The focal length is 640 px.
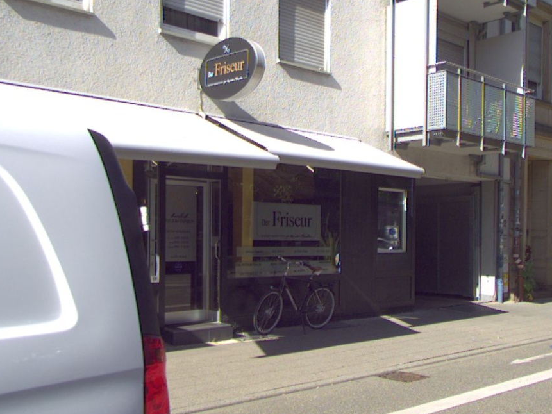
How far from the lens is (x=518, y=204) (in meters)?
15.4

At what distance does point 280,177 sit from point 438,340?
4412 millimetres

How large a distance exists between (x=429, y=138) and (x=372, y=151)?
178 cm

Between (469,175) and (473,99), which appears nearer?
(473,99)

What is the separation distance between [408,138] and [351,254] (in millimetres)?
2502

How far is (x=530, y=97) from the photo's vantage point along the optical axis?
16.0 m

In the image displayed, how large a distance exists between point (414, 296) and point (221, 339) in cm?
758

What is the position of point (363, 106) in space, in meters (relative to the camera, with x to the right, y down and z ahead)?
(1.61, -1.76, 11.84)

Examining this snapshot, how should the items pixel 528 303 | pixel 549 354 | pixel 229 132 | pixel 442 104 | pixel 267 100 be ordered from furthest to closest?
pixel 528 303, pixel 442 104, pixel 267 100, pixel 549 354, pixel 229 132

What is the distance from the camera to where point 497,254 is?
15015 millimetres

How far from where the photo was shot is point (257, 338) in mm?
9267

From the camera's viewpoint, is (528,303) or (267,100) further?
(528,303)

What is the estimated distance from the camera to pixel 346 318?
11336 millimetres

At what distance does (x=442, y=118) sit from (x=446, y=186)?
5.21m

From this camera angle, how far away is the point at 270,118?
10.3 m

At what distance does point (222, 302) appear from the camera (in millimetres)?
9545

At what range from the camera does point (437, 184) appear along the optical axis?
16.5m

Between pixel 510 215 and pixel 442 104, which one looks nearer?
pixel 442 104

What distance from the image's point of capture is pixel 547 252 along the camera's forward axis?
55.9 ft

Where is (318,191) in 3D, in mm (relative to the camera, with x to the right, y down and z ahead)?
(756, -255, 11258)

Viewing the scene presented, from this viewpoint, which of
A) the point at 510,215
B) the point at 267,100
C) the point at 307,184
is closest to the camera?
the point at 267,100

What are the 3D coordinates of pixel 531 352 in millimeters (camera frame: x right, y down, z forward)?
(3610, 1992, 9059)

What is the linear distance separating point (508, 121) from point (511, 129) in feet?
0.66
